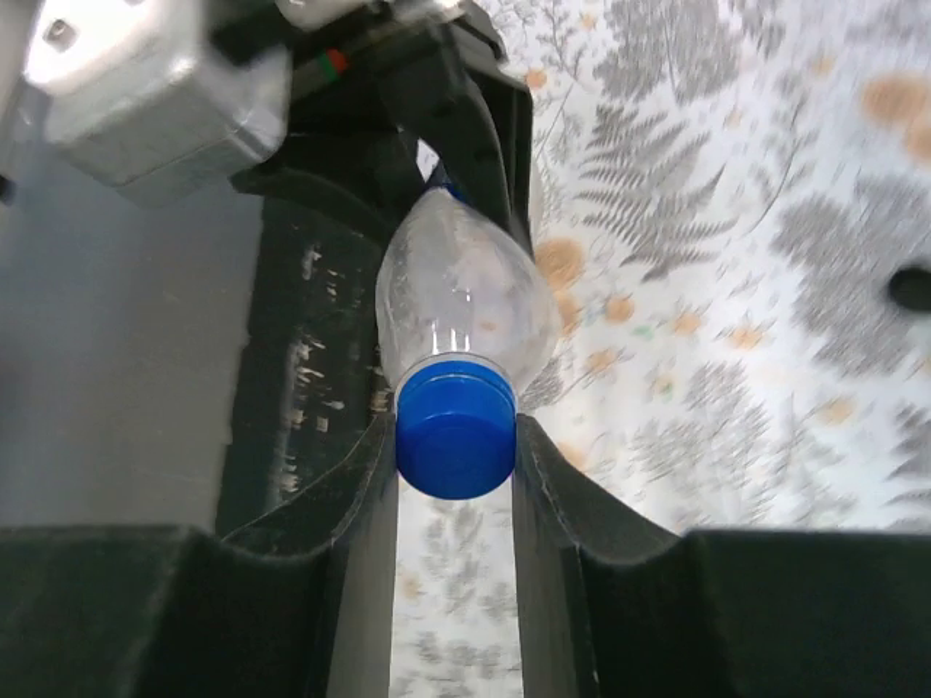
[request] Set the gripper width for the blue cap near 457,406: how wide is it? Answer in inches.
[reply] 1.1
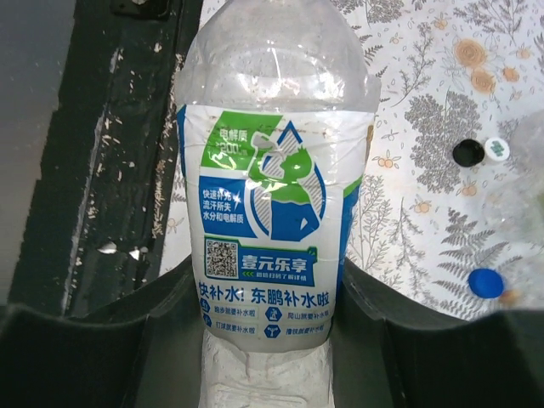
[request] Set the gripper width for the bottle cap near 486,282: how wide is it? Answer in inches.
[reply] 1.3
